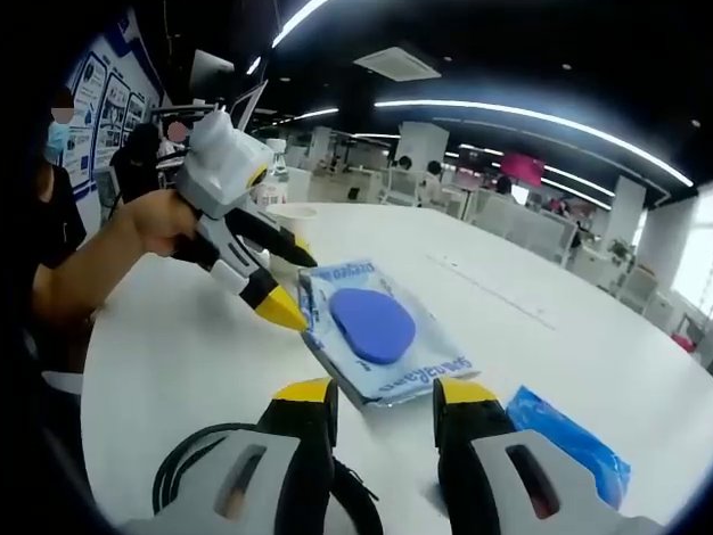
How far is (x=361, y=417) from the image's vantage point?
0.490 feet

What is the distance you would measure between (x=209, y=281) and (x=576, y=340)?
0.550 m

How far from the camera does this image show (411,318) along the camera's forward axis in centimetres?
24.1

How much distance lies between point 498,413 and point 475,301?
29.6cm

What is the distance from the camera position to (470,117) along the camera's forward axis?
348.9 centimetres

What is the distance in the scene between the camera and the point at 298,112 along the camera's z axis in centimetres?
454.9

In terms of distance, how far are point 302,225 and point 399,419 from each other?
9.22 inches

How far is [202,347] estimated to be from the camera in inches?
6.99

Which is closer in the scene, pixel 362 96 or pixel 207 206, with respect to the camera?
pixel 207 206

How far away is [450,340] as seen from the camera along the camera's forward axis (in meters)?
0.212

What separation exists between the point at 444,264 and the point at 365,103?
16.181ft

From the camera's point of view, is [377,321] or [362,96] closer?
[377,321]

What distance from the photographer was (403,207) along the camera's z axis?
947mm

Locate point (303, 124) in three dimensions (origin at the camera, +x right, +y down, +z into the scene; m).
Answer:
(-1.258, -3.191, 4.670)

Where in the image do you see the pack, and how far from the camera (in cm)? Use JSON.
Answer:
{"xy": [376, 331], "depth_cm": 21.8}

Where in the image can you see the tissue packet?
(571, 435)

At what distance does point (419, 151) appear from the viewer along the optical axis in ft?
13.666

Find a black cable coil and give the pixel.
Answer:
[169, 468]

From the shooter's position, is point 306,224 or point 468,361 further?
point 306,224

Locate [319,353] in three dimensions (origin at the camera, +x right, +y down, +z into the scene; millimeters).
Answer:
(-32, 72, 195)
